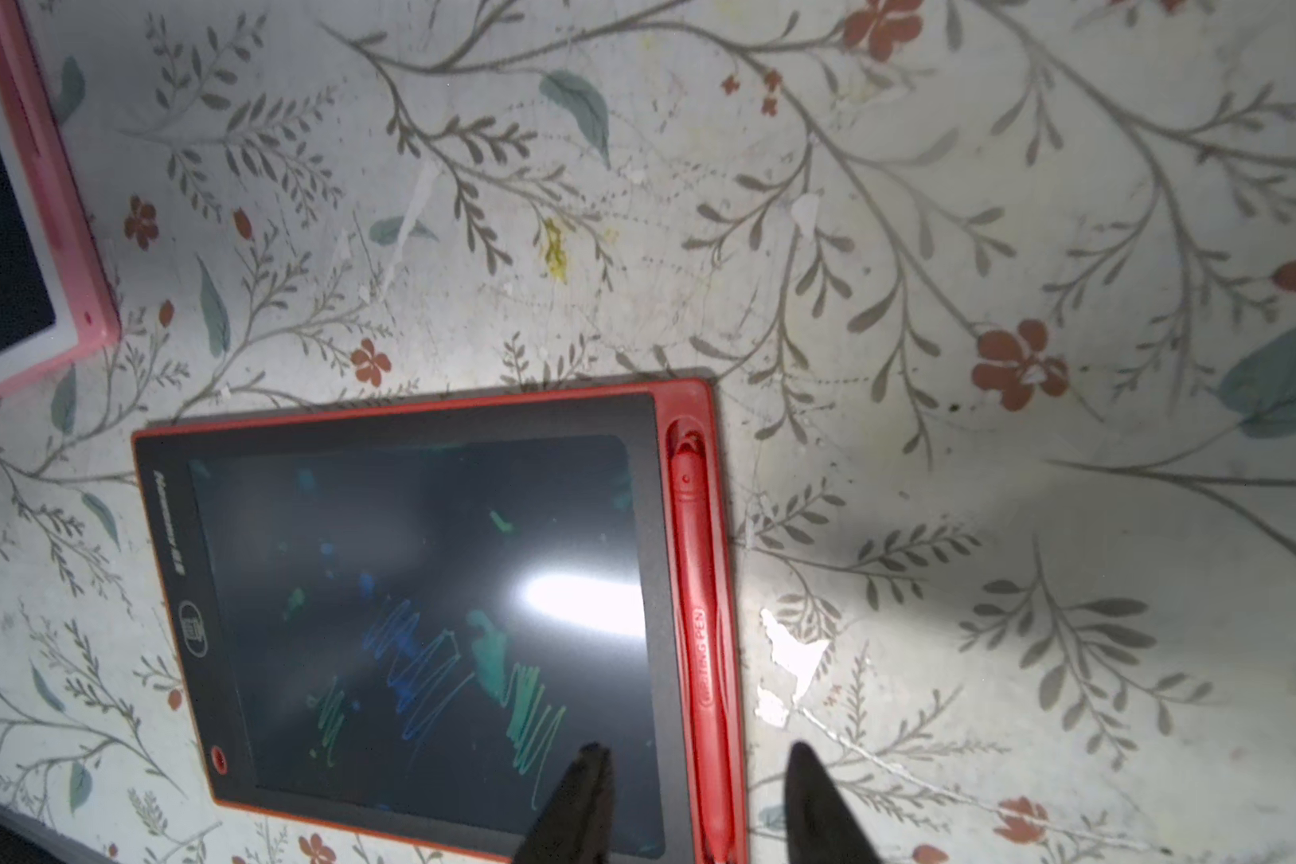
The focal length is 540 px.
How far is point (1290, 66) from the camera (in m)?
0.098
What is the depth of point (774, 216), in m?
0.126
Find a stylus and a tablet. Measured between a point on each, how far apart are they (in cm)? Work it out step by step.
Stylus: at (690, 479), depth ≈ 13.8 cm
Tablet: at (446, 579), depth ≈ 16.6 cm
Difference in the image plane ≈ 8.1 cm
Depth difference = 16.6 − 13.8 = 2.8 cm
Straight-line distance = √(difference in the image plane² + depth difference²) = √(8.1² + 2.8²) = 8.6 cm
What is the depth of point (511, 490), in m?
0.154
